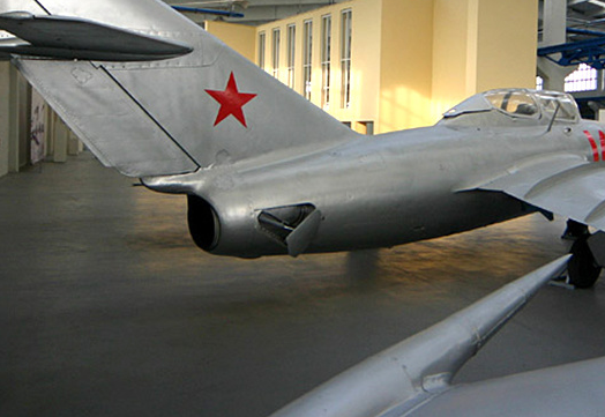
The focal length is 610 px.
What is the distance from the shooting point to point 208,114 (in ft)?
17.0

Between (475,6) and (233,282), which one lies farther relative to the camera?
(475,6)

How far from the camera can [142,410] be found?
3707mm

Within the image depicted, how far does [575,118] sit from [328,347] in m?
4.91

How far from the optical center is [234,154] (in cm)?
530

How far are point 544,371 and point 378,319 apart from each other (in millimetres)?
3667

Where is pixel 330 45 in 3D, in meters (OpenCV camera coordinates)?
(1.11, -6.17, 22.76)

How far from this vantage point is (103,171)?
23761 millimetres

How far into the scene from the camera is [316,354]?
178 inches

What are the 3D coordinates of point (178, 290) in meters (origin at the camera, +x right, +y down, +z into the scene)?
(-1.20, 0.80, 6.44)

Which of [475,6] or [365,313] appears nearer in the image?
[365,313]

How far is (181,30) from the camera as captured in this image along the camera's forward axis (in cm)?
510

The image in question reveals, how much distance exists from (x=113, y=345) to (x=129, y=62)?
2137 mm

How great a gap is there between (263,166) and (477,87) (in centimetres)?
1258

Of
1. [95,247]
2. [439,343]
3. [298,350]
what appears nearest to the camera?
[439,343]

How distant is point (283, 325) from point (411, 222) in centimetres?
156

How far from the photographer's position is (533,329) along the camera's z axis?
491 cm

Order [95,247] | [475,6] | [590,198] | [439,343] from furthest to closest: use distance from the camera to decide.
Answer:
[475,6] > [95,247] > [590,198] > [439,343]

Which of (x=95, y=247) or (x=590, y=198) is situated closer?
(x=590, y=198)

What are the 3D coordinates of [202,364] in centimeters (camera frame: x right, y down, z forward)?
(-65, 105, 440)

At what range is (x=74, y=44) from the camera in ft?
13.2

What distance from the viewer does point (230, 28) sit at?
99.7 ft

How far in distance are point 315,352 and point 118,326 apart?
5.76ft
